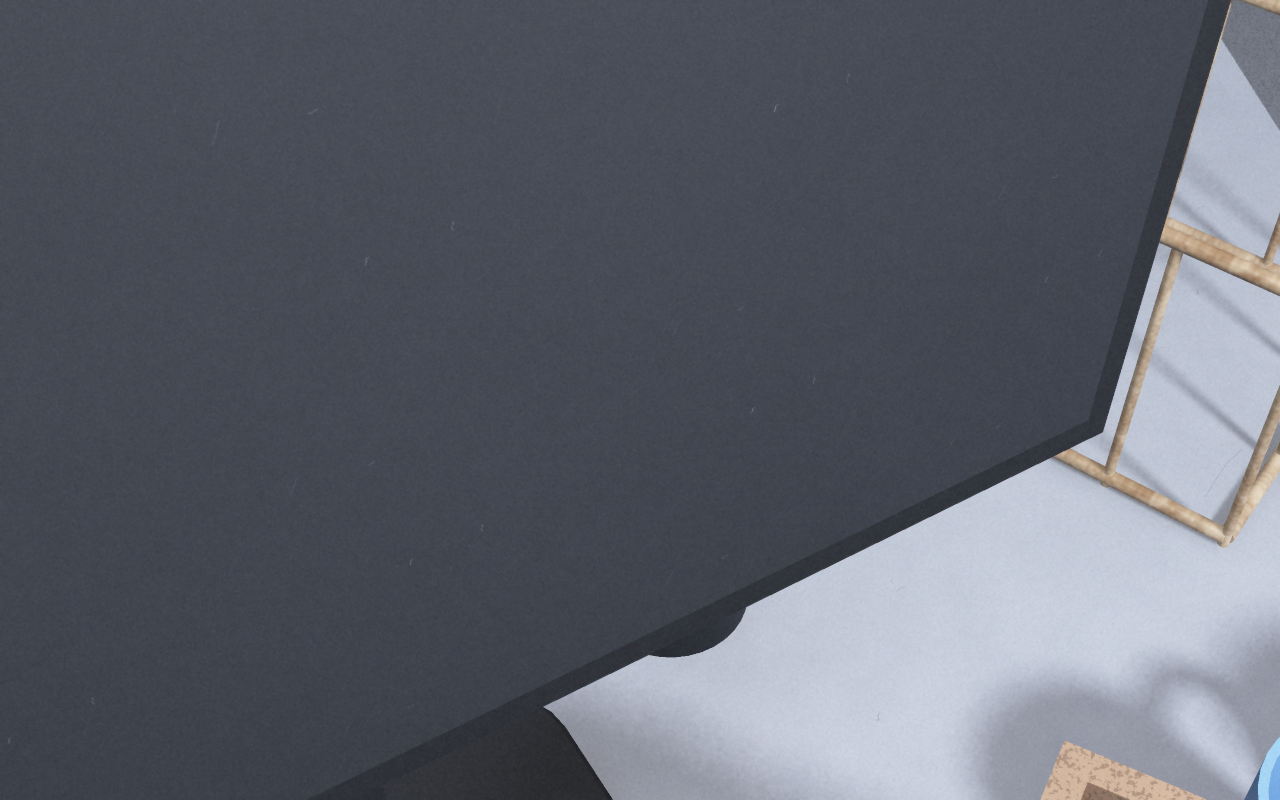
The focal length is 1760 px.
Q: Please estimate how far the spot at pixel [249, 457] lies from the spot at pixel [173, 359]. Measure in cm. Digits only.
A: 3.4
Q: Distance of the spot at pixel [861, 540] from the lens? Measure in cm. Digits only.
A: 50.5
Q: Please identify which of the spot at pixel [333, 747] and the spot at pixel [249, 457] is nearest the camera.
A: spot at pixel [249, 457]
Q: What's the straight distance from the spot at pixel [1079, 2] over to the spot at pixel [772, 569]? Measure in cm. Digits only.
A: 17.6
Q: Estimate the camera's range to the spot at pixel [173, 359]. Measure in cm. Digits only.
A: 32.2
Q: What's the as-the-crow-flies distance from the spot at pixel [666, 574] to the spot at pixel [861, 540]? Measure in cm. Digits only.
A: 7.2
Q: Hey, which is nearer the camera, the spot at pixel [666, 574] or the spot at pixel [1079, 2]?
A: spot at pixel [1079, 2]
